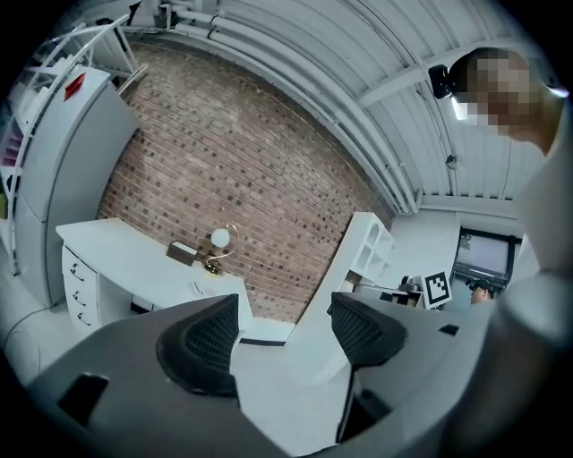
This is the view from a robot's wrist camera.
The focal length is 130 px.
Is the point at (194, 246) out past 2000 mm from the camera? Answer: no
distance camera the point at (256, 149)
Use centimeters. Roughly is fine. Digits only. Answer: 105
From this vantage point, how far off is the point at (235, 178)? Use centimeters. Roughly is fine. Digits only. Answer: 102
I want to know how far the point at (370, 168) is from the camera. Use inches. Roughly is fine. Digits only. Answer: 63
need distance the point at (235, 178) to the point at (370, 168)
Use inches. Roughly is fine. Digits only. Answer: 67
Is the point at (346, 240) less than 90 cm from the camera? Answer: no
